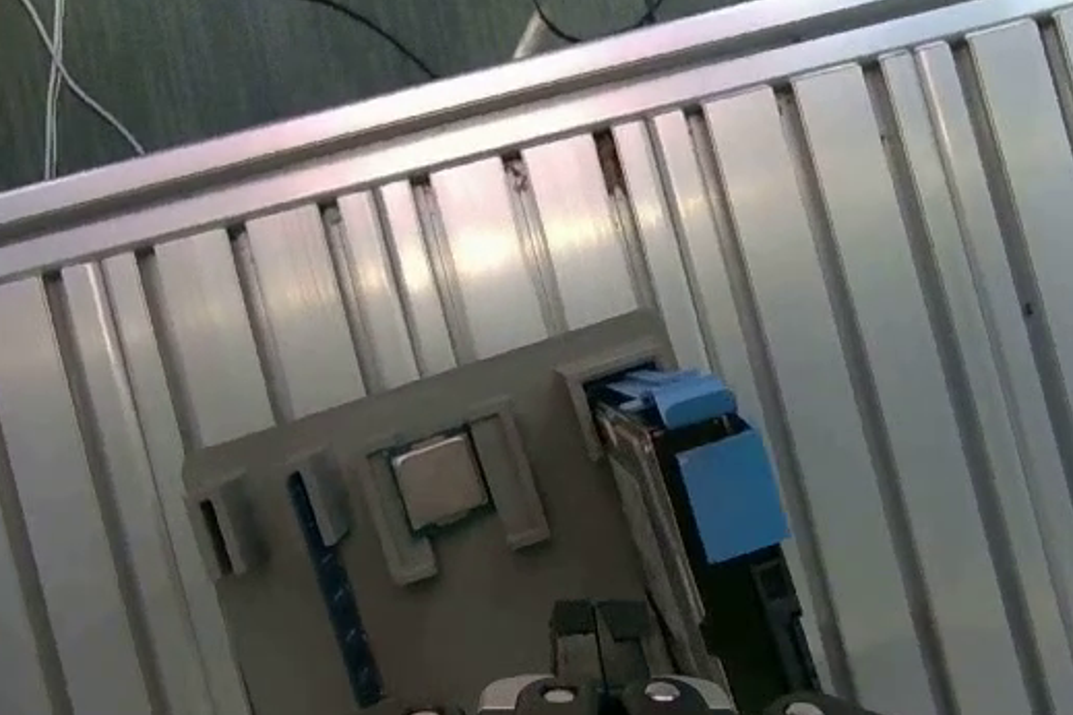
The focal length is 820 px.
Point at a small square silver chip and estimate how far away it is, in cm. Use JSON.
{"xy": [437, 478], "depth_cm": 32.6}
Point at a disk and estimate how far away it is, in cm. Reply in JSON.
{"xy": [670, 449], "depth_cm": 18.9}
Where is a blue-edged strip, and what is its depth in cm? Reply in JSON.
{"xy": [329, 575], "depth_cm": 31.7}
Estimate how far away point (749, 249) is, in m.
0.349
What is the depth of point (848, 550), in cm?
34.6
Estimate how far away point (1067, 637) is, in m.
0.349
